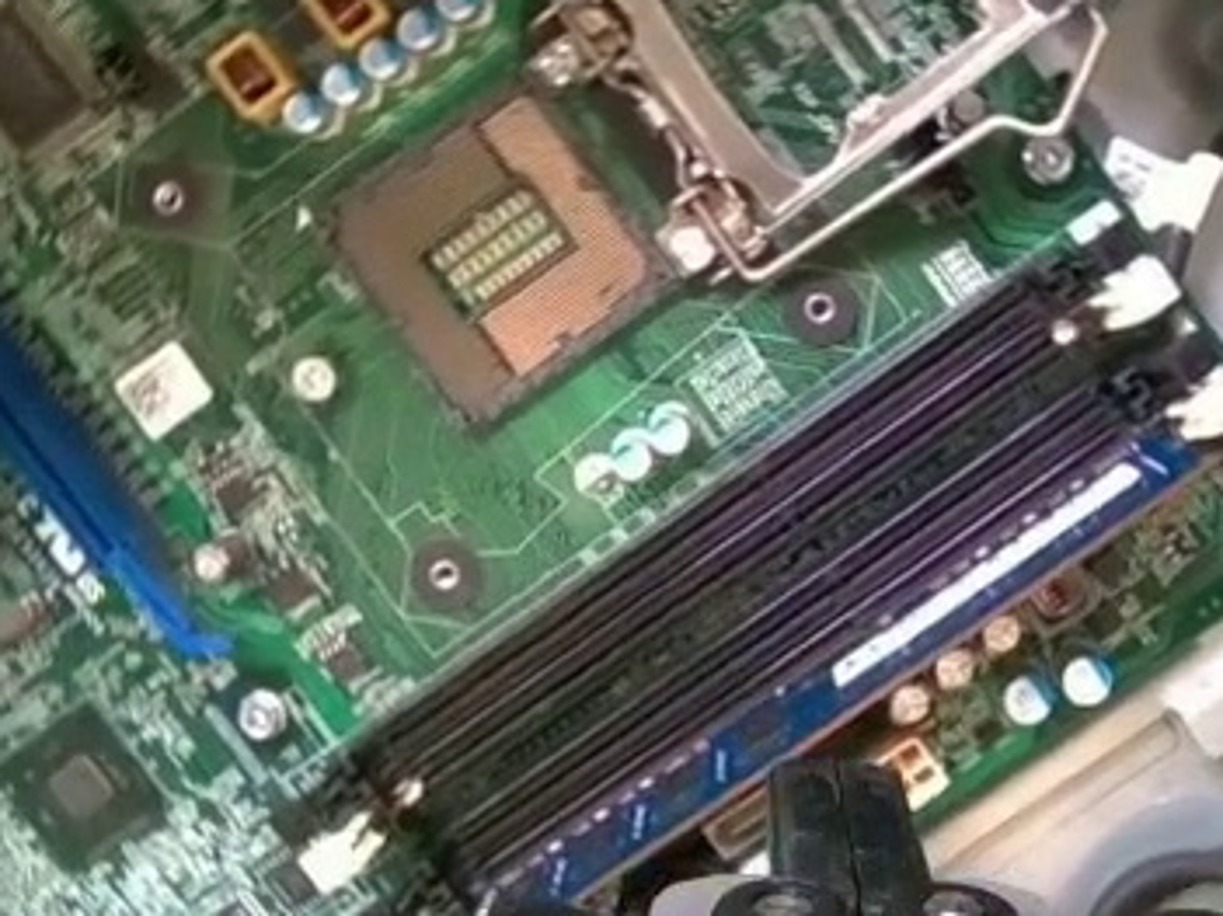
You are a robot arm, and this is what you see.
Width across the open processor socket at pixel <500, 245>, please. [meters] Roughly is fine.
0.04 meters
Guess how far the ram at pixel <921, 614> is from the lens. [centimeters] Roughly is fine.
20 centimeters
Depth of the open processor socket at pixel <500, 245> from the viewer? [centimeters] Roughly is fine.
22 centimeters
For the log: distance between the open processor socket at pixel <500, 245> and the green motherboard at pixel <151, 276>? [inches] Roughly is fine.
2 inches
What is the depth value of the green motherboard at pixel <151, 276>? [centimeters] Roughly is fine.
22 centimeters
